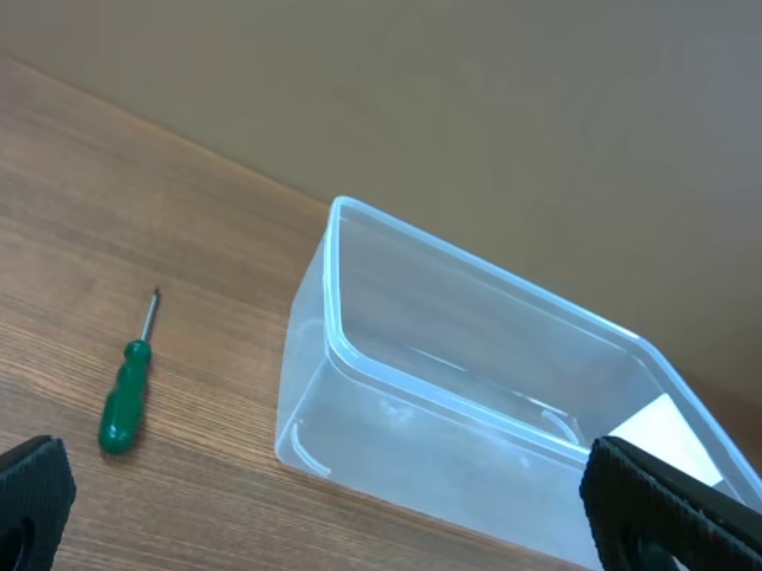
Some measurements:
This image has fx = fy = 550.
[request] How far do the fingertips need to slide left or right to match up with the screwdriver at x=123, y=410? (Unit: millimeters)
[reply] left: 104
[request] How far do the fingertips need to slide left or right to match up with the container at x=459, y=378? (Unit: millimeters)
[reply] right: 103
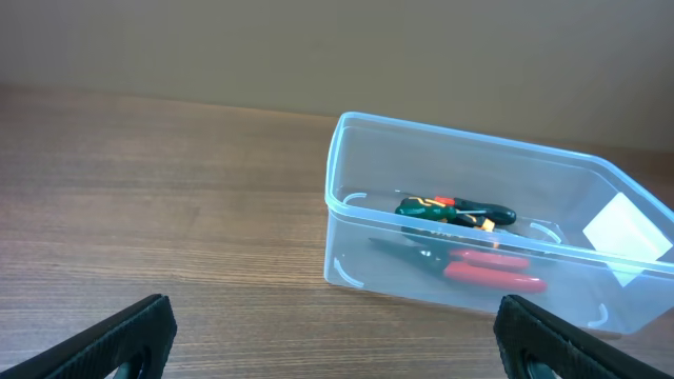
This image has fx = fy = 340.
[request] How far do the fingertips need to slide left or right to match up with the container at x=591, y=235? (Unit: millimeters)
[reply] right: 287
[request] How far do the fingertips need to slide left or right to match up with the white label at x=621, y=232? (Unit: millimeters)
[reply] right: 291
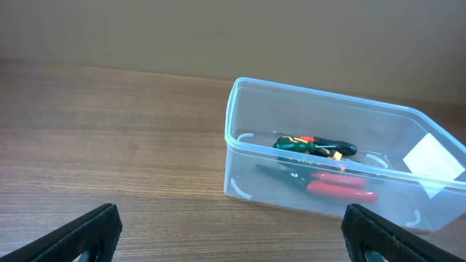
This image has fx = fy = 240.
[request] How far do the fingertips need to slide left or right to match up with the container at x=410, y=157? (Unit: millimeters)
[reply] right: 290
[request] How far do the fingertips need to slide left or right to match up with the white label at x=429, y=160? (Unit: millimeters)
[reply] right: 291
